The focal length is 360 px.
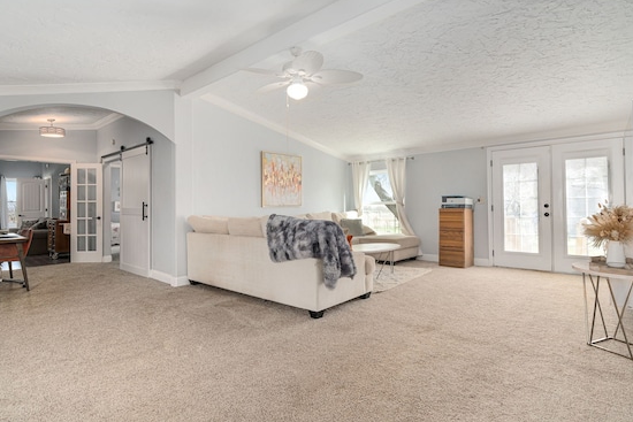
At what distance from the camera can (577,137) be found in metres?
5.34

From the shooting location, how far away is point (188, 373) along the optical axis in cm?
235

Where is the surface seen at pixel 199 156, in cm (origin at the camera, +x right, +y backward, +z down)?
(-168, -523, -78)

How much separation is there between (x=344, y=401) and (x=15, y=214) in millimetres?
12329

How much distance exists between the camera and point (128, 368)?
243 centimetres

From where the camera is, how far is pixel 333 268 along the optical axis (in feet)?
11.0

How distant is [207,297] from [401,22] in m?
3.56

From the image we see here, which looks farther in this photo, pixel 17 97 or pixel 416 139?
pixel 416 139

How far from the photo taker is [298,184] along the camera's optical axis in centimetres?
682

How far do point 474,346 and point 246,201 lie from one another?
4.10 meters

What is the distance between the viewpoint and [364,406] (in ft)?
6.30

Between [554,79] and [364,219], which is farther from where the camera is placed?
[364,219]

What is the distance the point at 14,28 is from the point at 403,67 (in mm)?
3675

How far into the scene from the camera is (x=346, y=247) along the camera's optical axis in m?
3.53

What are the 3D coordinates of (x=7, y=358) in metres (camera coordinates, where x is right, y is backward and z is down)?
(-2.18, -2.62, 1.04)

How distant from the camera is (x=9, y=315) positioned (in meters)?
3.62

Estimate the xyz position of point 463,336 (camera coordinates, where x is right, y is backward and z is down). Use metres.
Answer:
(1.18, -2.92, 1.01)

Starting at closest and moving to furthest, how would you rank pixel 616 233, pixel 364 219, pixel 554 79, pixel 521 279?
pixel 616 233 → pixel 554 79 → pixel 521 279 → pixel 364 219

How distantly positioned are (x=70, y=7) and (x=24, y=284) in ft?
12.0

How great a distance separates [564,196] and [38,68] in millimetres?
7103

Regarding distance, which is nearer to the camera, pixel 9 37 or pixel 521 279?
pixel 9 37

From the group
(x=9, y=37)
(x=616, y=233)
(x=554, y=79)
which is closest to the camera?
(x=616, y=233)

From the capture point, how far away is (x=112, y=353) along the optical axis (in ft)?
8.78
